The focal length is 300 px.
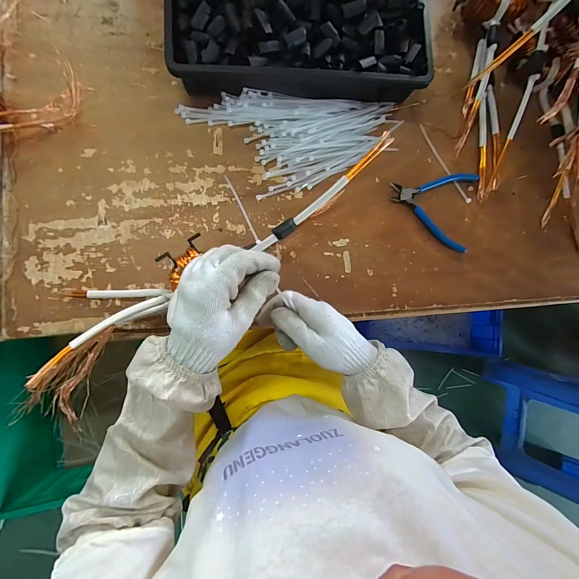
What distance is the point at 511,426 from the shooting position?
1.079 metres

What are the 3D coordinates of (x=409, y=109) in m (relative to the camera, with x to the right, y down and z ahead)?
(0.196, -0.294, 0.490)

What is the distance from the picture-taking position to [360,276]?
45.6 centimetres

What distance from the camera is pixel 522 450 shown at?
106.3 cm

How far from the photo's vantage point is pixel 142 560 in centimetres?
25.1

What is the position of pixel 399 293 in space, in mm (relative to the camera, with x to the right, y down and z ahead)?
(168, 7, 458)

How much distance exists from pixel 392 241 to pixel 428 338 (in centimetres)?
87.4

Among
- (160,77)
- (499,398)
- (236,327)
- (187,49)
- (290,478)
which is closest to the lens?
(290,478)

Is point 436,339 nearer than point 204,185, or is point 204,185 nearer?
point 204,185

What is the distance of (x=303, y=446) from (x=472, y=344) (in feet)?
3.887

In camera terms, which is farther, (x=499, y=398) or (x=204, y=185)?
(x=499, y=398)

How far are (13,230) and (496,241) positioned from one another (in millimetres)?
707

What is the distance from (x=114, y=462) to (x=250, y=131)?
45.1cm

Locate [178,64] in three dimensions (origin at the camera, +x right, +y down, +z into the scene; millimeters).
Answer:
(-145, -295, 393)

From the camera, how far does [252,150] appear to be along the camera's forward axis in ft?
1.477

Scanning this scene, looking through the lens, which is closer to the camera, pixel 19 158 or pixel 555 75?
pixel 19 158

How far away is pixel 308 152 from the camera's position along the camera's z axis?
0.456 m

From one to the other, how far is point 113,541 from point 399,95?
0.648 metres

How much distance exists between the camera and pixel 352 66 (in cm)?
41.9

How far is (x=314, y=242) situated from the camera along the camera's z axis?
45.1 cm

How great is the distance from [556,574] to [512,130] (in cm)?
53.5

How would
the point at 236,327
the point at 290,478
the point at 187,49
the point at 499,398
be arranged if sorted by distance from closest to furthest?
the point at 290,478 → the point at 236,327 → the point at 187,49 → the point at 499,398

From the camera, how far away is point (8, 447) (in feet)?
2.787
